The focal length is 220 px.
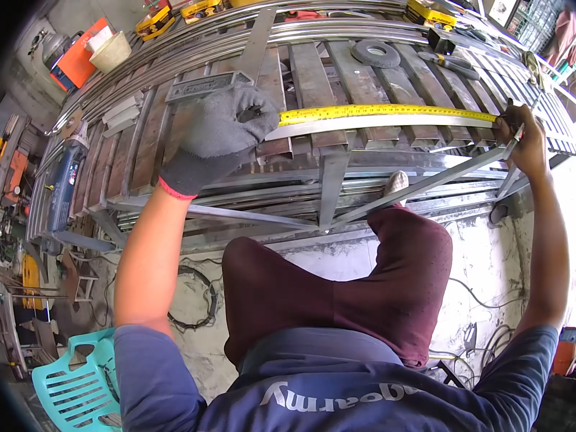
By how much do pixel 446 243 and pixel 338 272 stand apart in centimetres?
70.0

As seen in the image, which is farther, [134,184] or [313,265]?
[313,265]

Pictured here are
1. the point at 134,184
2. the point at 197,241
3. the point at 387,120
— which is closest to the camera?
the point at 387,120

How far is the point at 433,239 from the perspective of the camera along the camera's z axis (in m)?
0.387

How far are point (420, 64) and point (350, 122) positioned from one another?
26.6cm

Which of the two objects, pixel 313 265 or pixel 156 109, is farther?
pixel 313 265

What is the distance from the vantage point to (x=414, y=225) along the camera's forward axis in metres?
0.451

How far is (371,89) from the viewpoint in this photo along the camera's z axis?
30.0 cm

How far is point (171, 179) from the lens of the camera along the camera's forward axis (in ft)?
0.781

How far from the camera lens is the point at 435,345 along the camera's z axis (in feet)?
2.823

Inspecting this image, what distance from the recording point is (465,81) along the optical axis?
303 mm

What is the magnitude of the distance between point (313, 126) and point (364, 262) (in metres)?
0.918

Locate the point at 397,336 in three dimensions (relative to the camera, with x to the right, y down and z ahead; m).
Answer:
(0.230, 0.258, 0.378)

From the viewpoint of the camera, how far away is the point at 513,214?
93.9 centimetres

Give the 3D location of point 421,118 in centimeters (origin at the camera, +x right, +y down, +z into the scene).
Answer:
(19.5, -14.8, 26.3)

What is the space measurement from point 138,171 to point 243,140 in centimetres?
21.0

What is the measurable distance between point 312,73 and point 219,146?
223 mm

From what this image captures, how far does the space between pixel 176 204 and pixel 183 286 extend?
1081 mm

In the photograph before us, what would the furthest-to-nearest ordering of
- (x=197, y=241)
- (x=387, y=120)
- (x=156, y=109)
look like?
(x=197, y=241), (x=156, y=109), (x=387, y=120)

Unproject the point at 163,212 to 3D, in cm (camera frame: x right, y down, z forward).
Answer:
(-15.5, -0.6, 24.4)

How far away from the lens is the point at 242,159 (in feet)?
0.840

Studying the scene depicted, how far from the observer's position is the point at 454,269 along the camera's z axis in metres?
0.980

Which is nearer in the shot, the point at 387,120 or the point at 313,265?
the point at 387,120
